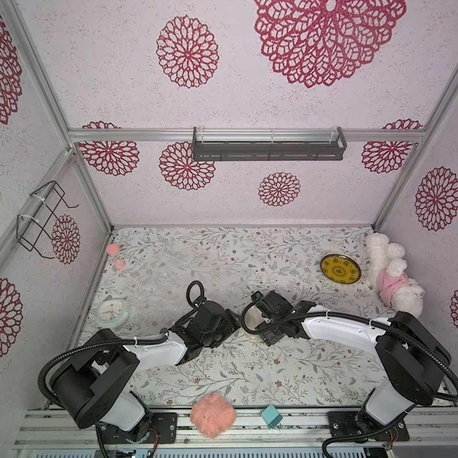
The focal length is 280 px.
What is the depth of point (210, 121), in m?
0.927
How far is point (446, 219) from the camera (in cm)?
89.8
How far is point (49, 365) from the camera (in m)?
0.426
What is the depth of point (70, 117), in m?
0.912
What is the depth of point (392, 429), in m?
0.745
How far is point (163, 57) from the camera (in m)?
0.787
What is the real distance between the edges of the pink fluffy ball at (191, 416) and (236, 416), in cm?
11.7
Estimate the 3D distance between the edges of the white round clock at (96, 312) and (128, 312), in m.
0.112
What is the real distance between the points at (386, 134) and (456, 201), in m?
0.304
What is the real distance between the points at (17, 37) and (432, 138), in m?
1.242
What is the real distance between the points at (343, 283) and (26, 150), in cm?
108.0
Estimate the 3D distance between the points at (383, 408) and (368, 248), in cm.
60.4
